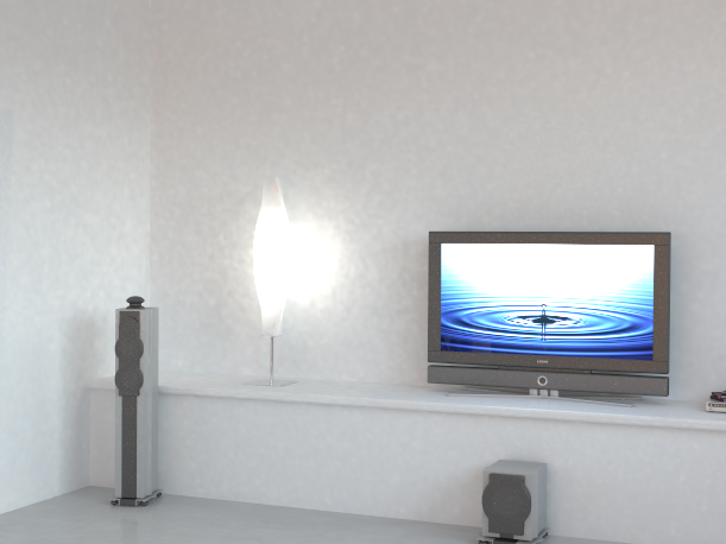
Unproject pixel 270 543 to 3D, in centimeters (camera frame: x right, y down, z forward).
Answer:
(-46, 135, 528)

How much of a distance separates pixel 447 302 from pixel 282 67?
189cm

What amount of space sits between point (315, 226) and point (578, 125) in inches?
68.8

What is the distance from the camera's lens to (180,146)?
6980mm

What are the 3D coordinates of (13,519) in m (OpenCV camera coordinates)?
(-1.86, 1.32, 5.78)

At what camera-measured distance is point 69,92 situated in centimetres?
634

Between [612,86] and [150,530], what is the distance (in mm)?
3452

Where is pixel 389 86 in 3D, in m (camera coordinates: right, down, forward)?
(0.16, -1.12, 6.36)

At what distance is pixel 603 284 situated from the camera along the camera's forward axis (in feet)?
18.4

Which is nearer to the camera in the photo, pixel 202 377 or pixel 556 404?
pixel 556 404

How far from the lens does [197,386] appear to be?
20.5 ft

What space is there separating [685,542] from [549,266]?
1597 millimetres

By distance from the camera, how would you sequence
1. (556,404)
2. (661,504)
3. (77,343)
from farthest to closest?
(77,343)
(556,404)
(661,504)

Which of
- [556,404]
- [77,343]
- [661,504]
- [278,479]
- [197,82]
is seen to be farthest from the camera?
[197,82]

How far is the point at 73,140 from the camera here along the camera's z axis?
6.38m

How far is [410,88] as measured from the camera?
6.31 meters

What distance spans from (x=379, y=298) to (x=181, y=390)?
1286mm

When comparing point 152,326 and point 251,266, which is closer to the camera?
point 152,326

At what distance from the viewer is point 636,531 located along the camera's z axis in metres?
5.21

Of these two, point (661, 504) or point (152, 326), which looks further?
point (152, 326)

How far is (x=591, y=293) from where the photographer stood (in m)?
5.64

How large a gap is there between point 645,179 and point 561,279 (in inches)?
28.8

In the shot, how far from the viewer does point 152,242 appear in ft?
23.2
